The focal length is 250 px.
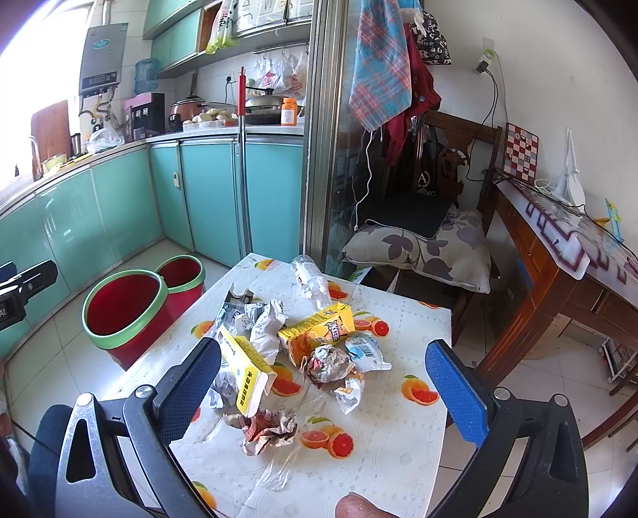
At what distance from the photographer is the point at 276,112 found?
2.925 feet

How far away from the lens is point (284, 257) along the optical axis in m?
1.051

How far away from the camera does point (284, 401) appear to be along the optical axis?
34.0 cm

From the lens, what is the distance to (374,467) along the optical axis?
0.253 metres

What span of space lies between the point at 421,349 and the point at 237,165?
36.82 inches

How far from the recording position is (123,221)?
3.962 feet

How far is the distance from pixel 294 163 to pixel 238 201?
354 mm

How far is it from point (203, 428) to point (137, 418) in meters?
0.325

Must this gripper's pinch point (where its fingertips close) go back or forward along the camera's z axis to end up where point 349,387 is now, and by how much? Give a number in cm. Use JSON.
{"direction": "forward", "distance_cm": 18.9}

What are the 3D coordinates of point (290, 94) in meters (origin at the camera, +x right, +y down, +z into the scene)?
(-0.156, -0.947, 1.084)

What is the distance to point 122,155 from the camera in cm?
101.7

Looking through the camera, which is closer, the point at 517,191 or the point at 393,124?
the point at 517,191

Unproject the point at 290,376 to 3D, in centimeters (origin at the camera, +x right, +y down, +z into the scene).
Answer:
(-4.7, 17.9, 37.8)

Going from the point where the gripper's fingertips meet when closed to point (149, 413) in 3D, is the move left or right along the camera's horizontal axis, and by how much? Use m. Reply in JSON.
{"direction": "left", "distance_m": 0.056}

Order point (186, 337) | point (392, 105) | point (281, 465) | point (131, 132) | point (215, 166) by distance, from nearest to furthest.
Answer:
point (281, 465) → point (186, 337) → point (392, 105) → point (215, 166) → point (131, 132)

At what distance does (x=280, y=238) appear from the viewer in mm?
1008

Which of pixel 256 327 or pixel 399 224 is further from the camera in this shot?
pixel 399 224

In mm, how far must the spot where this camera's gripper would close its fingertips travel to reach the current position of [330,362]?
231

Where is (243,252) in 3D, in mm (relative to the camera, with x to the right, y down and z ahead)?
(-373, -78, 1169)

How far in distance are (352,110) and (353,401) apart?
2.015 ft

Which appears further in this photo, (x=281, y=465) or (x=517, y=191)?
(x=517, y=191)

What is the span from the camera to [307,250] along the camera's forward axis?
661 mm

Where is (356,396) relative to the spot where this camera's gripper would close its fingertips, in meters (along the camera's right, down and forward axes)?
(0.051, 0.143, 0.180)

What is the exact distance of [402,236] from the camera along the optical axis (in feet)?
2.463

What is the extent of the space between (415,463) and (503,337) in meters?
0.338

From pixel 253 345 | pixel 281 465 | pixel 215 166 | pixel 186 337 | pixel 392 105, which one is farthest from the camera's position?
pixel 215 166

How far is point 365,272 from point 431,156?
634 millimetres
